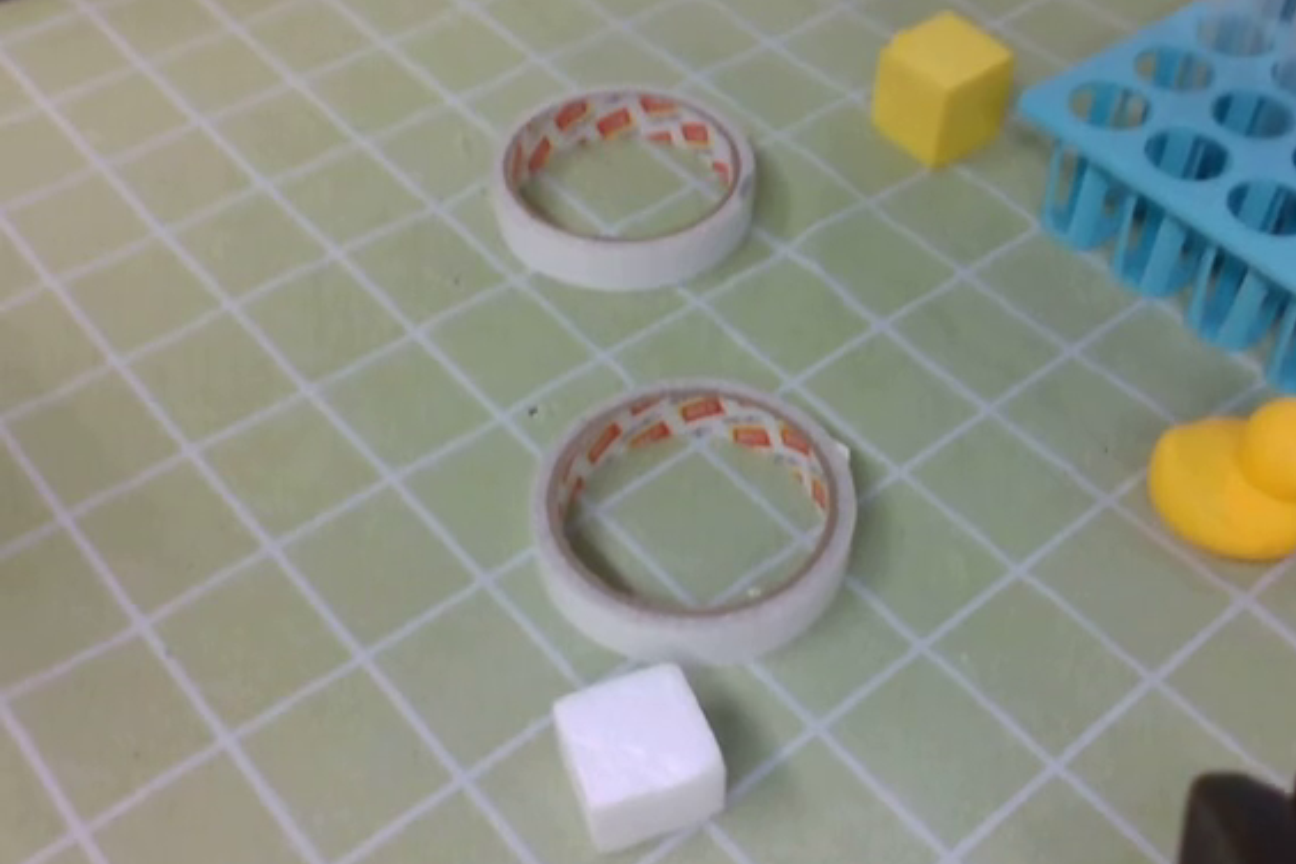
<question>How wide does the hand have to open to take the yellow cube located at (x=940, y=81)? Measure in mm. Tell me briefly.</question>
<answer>The width of the yellow cube located at (x=940, y=81) is 56 millimeters.</answer>
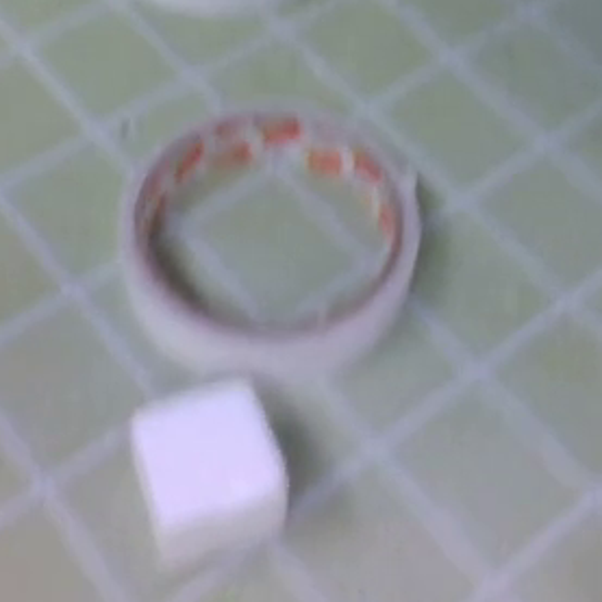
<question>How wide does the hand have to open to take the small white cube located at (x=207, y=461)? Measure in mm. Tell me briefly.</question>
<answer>The width of the small white cube located at (x=207, y=461) is 40 millimeters.</answer>
